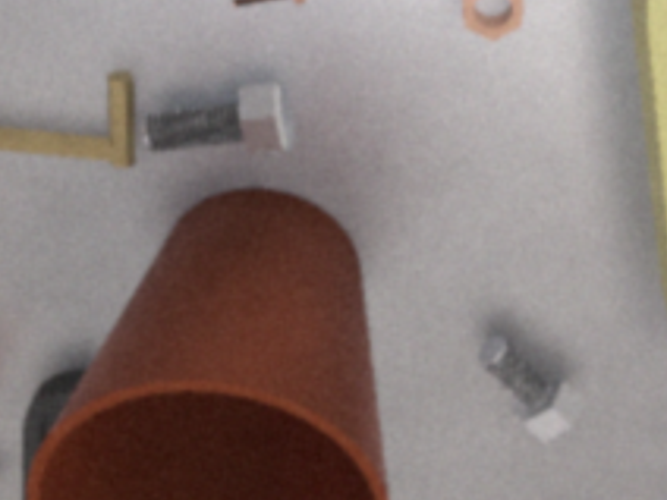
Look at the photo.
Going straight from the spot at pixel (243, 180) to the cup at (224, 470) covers 0.086 metres.
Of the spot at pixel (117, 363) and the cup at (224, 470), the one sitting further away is the cup at (224, 470).
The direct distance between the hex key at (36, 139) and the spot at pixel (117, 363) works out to 0.095 metres.
